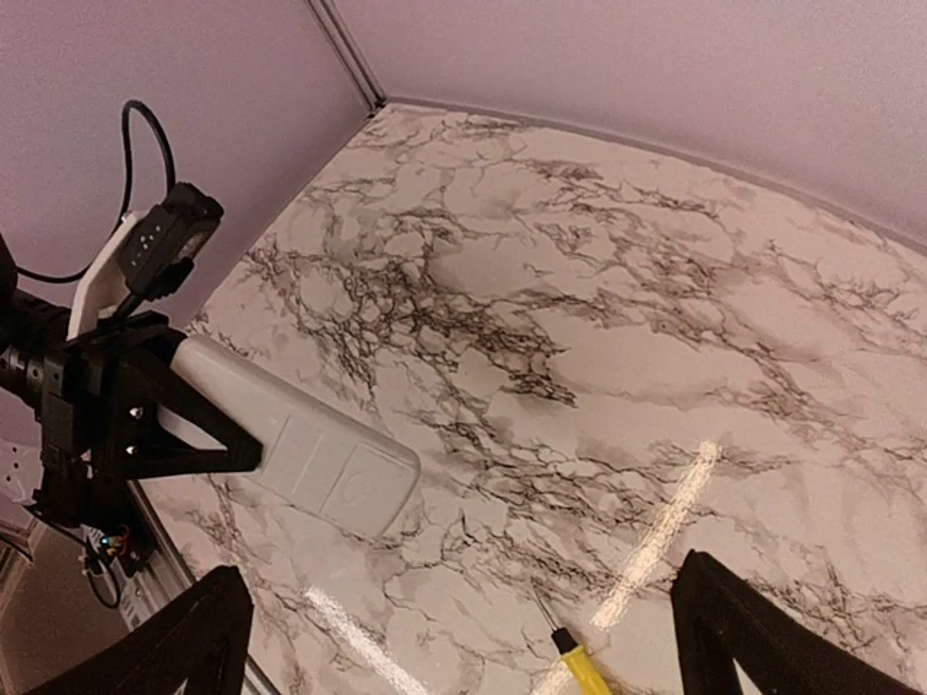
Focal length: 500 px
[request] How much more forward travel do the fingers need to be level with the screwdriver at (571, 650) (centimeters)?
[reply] 11.8cm
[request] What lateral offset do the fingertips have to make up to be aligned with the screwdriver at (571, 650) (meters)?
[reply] Right by 0.085m
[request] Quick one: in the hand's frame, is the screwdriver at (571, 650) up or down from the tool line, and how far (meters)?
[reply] Down by 0.251m
